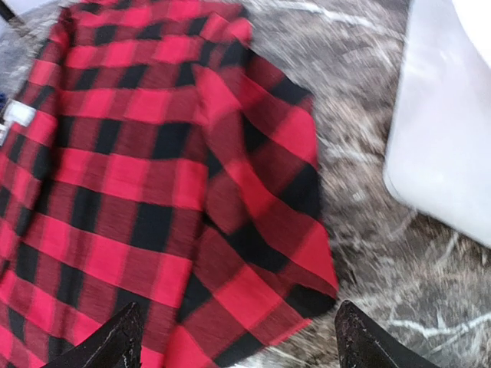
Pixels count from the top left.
- L/R offset from the jaws to the checked cloth @ [159, 178]: 7.2 cm left
- the checked cloth @ [159, 178] offset from the gripper tips along pointing direction: 14.4 cm
